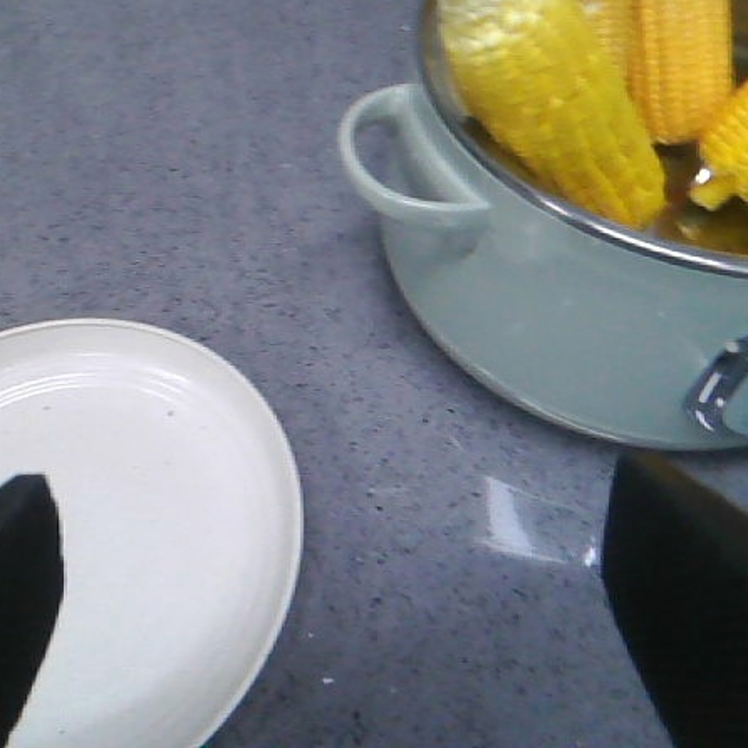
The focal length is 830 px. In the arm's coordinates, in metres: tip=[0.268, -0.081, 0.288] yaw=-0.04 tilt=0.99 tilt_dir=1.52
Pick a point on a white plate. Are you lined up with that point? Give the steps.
White plate: pixel (161, 453)
Where the gripper would land if lowered straight down: (315, 744)
Error right in the picture ≈ -0.065 m
Error up in the picture ≈ 0.108 m
Picture right, in the arm's axes = (cos(yaw), sin(yaw)) = (cos(-0.04), sin(-0.04)) = (0.999, -0.040)
Picture up, in the arm's axes = (-sin(yaw), cos(yaw)) = (0.040, 0.999)
Move = error right × picture right + error up × picture up = -0.065 × (0.999, -0.040) + 0.108 × (0.040, 0.999) = (-0.061, 0.110) m
New position = tip + move = (0.268, -0.081) + (-0.061, 0.110) = (0.207, 0.029) m
Length of the move = √((-0.061)² + 0.110²) = 0.126 m
Lined up (within 0.02 m)? 0.126 ≥ 0.02, so no
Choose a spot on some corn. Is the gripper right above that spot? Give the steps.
Corn: pixel (539, 81)
Where the gripper would land if lowered straight down: (315, 744)
Error right in the picture ≈ 0.068 m
Error up in the picture ≈ 0.168 m
Picture right, in the arm's axes = (cos(yaw), sin(yaw)) = (cos(-0.04), sin(-0.04)) = (0.999, -0.040)
Picture up, in the arm's axes = (-sin(yaw), cos(yaw)) = (0.040, 0.999)
Move = error right × picture right + error up × picture up = 0.068 × (0.999, -0.040) + 0.168 × (0.040, 0.999) = (0.075, 0.165) m
New position = tip + move = (0.268, -0.081) + (0.075, 0.165) = (0.343, 0.084) m
Length of the move = √(0.075² + 0.165²) = 0.181 m
Lined up (within 0.02 m)? 0.181 ≥ 0.02, so no
